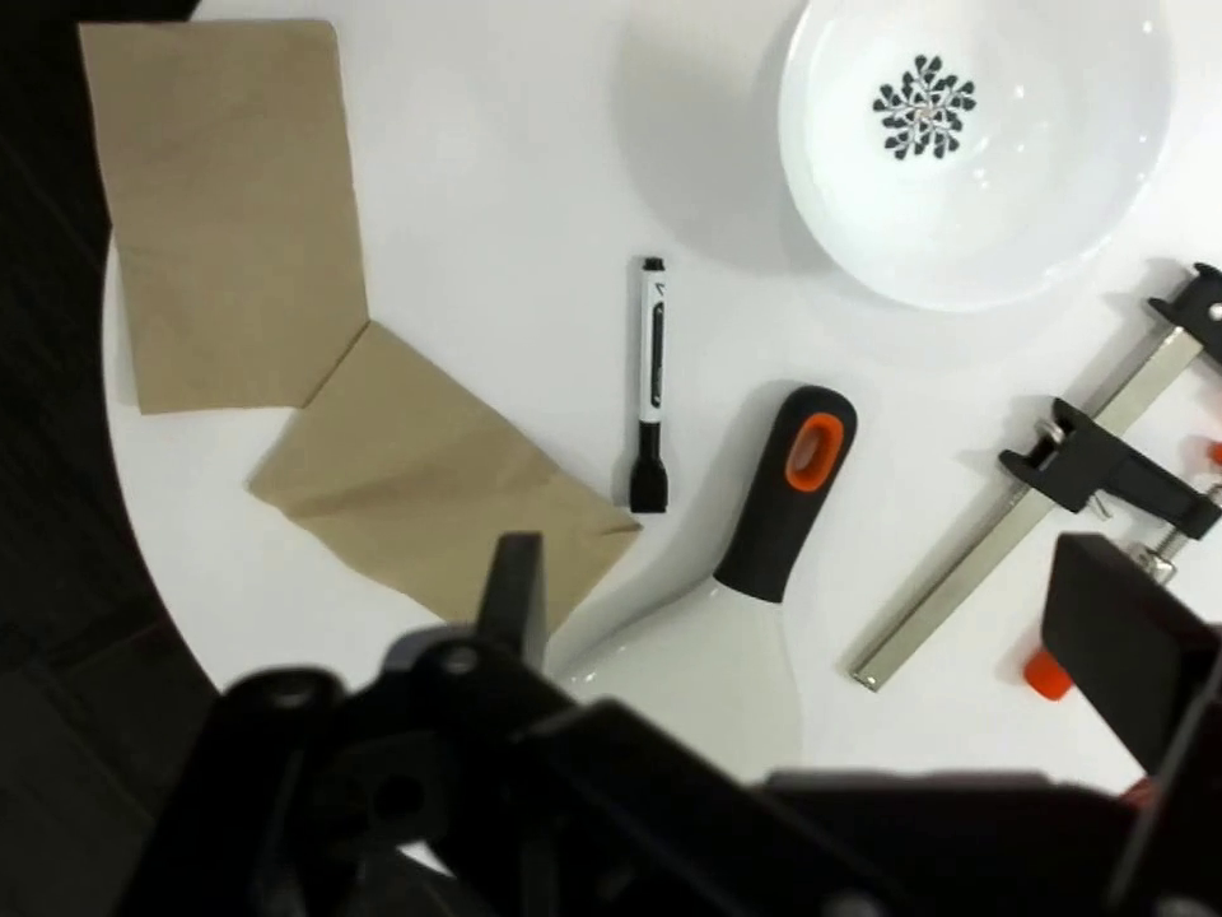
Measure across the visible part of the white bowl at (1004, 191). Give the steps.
True size: about 14.9 cm
Edge pixels: (780, 156), (1157, 156)
Apparent size = 1157 - 780 = 377 px
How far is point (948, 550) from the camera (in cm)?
48.4
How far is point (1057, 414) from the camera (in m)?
0.458
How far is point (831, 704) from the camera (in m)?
0.509
